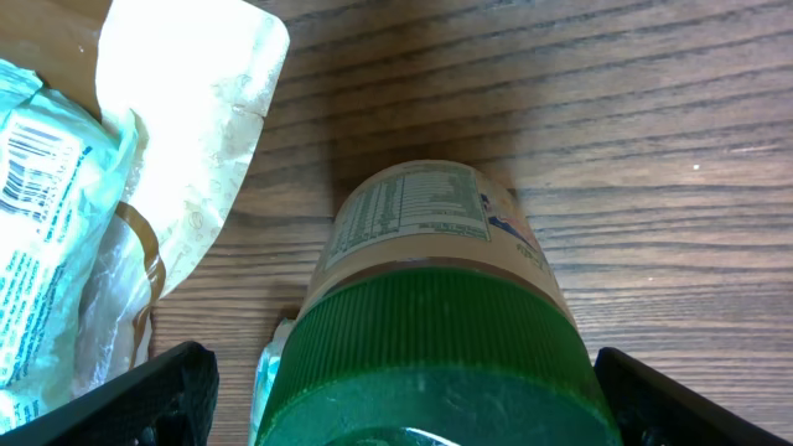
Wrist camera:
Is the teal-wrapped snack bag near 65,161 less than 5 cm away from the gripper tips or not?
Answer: no
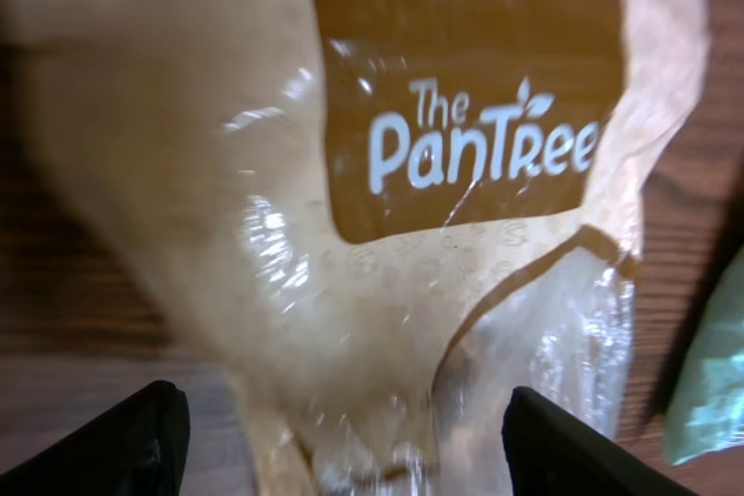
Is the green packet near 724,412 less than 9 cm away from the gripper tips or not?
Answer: no
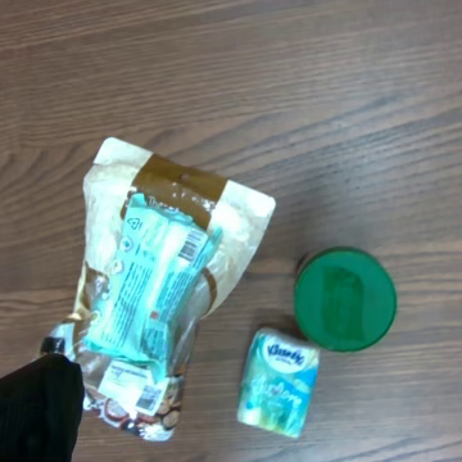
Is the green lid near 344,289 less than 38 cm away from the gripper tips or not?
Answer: yes
